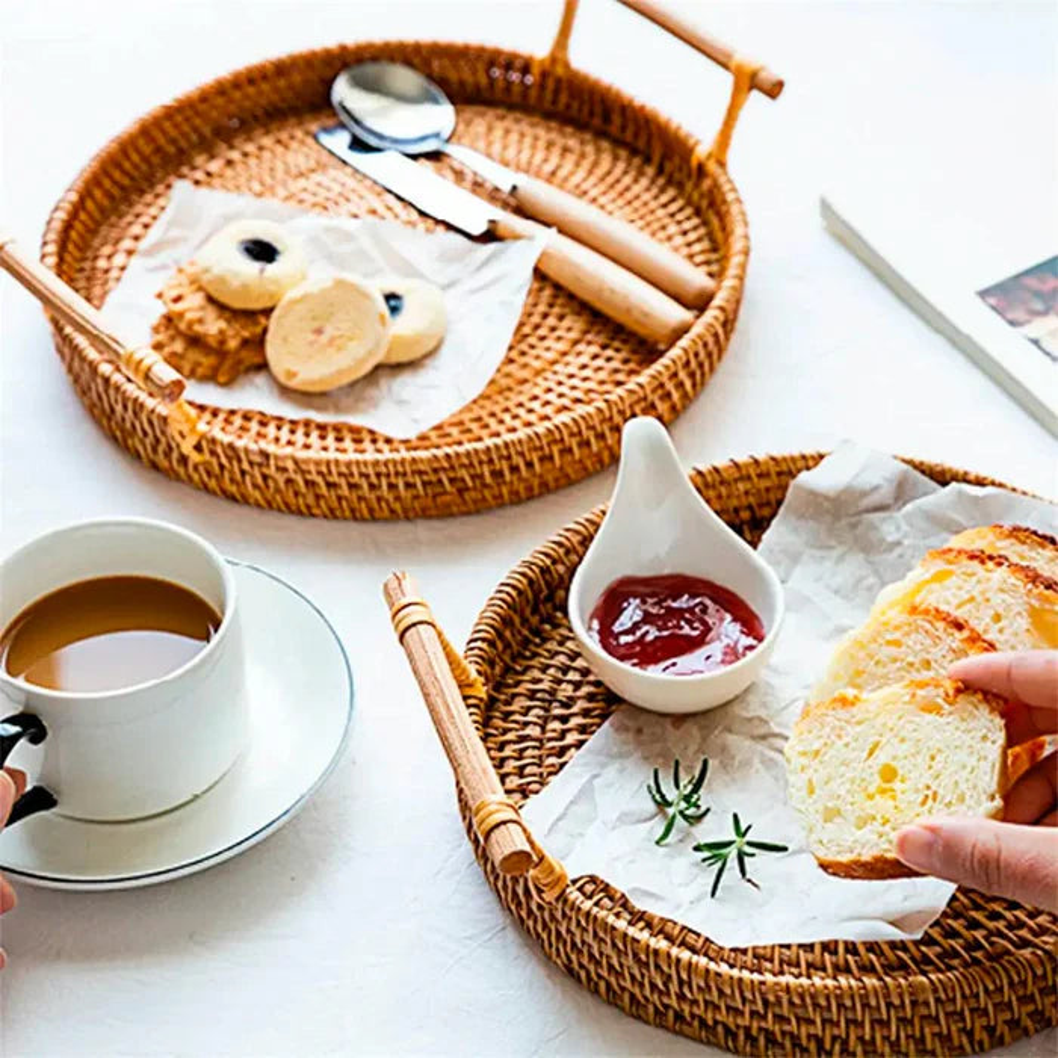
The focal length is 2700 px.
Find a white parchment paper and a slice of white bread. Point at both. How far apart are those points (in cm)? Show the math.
White parchment paper: at (366, 254), depth ≈ 107.7 cm
Slice of white bread: at (892, 768), depth ≈ 83.5 cm
Gap across the image ≈ 25.5 cm
Depth gap = 107.7 − 83.5 = 24.2 cm
Straight-line distance = √(gap across the image² + depth gap²) = √(25.5² + 24.2²) = 35.2 cm
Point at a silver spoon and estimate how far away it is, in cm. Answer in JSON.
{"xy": [431, 126], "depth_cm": 113.9}
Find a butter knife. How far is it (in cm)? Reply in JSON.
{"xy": [507, 225], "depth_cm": 108.2}
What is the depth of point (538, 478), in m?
0.991
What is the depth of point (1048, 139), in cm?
116.3
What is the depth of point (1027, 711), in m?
0.842
